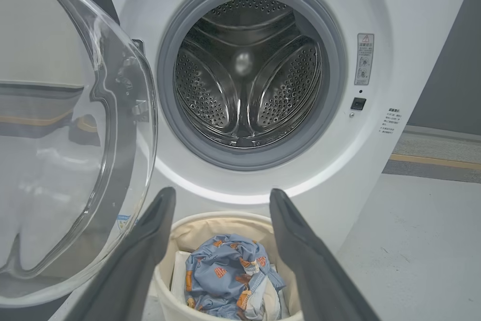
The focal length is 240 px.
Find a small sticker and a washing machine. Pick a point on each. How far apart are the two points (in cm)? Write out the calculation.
Small sticker: at (365, 38), depth ≈ 37.0 cm
Washing machine: at (229, 101), depth ≈ 74.1 cm
Gap across the image ≈ 21.7 cm
Depth gap = 74.1 - 37.0 = 37.1 cm
Total distance = √(gap across the image² + depth gap²) = √(21.7² + 37.1²) = 43.0 cm
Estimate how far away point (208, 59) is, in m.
0.680
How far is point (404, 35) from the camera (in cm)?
35.1
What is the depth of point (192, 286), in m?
0.449
